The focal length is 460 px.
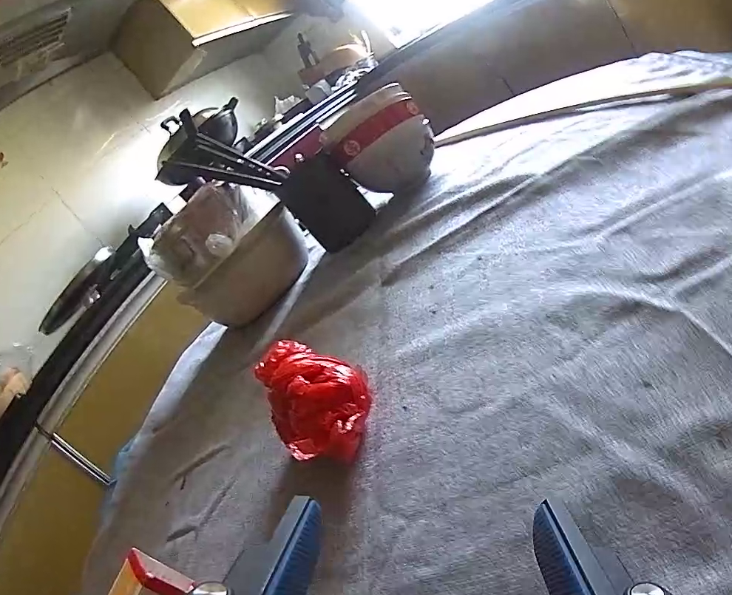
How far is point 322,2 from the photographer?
1.784 m

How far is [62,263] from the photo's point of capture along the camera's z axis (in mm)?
1119

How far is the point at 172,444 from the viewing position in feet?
1.370

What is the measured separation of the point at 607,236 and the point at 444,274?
0.114m

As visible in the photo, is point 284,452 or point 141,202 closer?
point 284,452

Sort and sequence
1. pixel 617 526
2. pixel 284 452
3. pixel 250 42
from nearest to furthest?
1. pixel 617 526
2. pixel 284 452
3. pixel 250 42

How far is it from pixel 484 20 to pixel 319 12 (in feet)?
3.113

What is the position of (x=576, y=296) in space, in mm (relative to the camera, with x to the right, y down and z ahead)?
(98, -3, 198)

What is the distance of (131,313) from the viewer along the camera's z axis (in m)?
0.697

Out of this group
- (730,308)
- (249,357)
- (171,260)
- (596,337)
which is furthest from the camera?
(171,260)

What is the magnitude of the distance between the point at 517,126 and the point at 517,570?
47.3 centimetres

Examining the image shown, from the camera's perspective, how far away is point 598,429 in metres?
0.137

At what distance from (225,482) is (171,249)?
1.043 feet

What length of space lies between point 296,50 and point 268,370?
2.137 m

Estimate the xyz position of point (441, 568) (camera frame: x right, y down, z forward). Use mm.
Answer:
(25, 92, 134)

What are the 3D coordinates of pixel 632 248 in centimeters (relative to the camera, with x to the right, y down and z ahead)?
(12.8, -2.9, 19.5)

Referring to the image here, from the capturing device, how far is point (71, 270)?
3.726ft

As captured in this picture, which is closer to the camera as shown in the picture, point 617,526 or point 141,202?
point 617,526

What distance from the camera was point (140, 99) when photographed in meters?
1.475

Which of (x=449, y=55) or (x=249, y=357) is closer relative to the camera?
(x=249, y=357)

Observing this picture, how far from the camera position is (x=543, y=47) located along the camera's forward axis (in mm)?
1195

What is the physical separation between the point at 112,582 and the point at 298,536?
0.344m

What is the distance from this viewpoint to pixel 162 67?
142.6 centimetres
